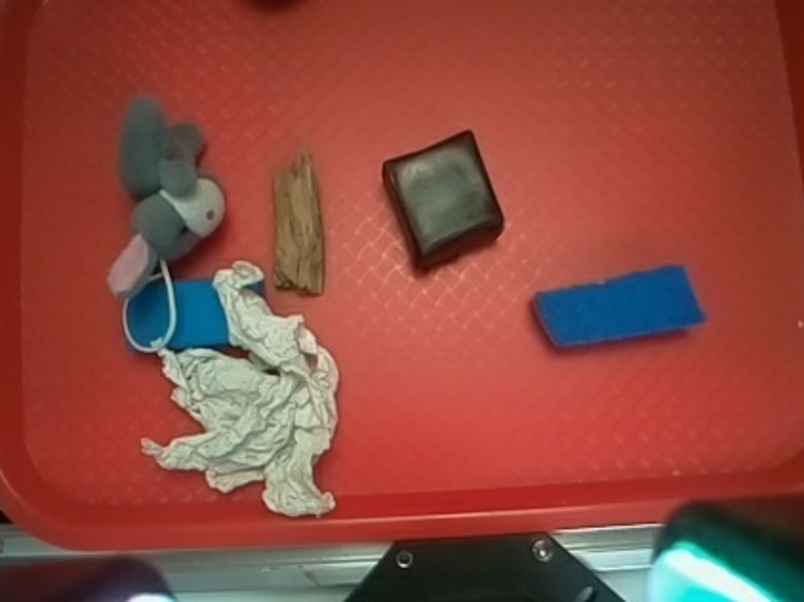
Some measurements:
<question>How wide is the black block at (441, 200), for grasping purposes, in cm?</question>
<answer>I'd estimate 4.5cm.</answer>
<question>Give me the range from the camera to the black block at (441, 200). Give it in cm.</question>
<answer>That's 28.3cm.</answer>
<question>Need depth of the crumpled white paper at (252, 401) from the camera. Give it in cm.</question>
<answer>Around 28.7cm.</answer>
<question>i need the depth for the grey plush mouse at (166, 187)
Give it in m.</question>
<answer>I'd say 0.276m.</answer>
